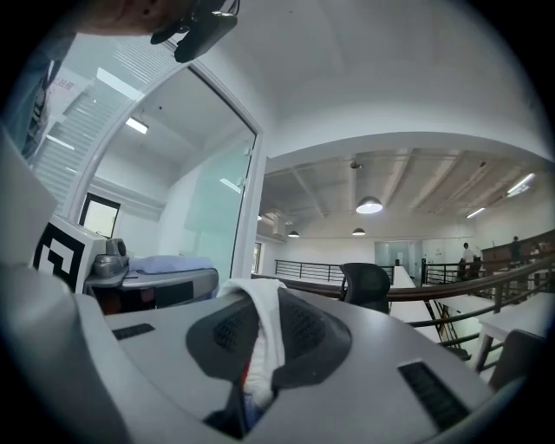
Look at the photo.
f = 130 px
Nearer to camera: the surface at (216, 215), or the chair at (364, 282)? The chair at (364, 282).
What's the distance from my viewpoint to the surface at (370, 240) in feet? 17 feet.
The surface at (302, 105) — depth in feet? 5 feet.
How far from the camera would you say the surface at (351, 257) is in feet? 18 feet.
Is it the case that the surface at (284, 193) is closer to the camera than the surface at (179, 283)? No.
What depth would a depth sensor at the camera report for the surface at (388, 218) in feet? 16 feet.
